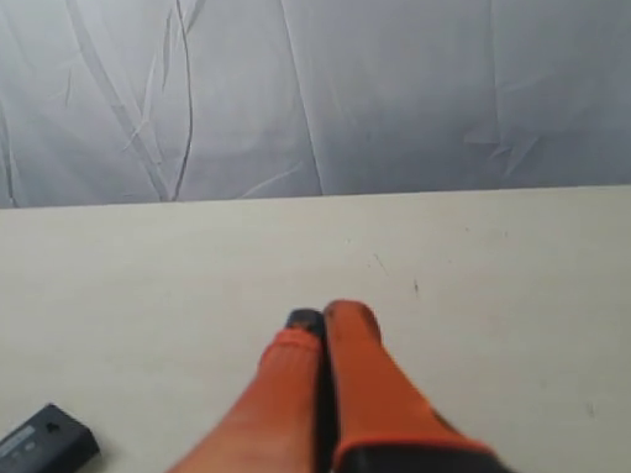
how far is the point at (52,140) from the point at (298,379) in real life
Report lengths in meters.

Just about 0.958 m.

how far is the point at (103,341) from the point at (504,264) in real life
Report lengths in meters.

Just about 0.375 m.

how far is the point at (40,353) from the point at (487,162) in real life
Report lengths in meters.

Just about 0.554 m.

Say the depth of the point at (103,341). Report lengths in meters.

Roughly 0.570 m.

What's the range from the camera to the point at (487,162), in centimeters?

Its depth is about 77.9 cm.

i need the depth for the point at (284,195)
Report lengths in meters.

I'd say 0.892 m.

